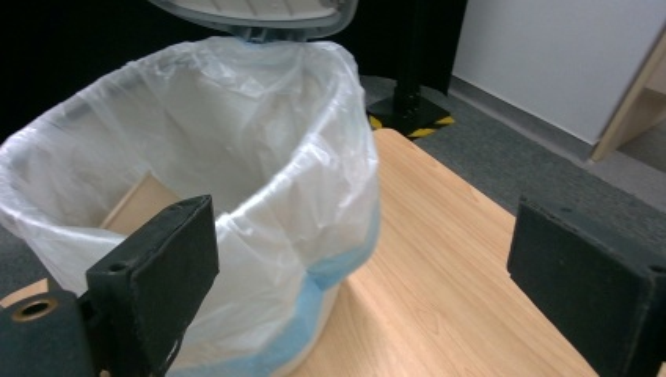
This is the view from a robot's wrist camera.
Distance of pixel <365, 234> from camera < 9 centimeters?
no
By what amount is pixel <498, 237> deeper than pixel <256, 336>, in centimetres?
23.1 centimeters
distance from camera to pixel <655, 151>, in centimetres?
133.1 centimeters
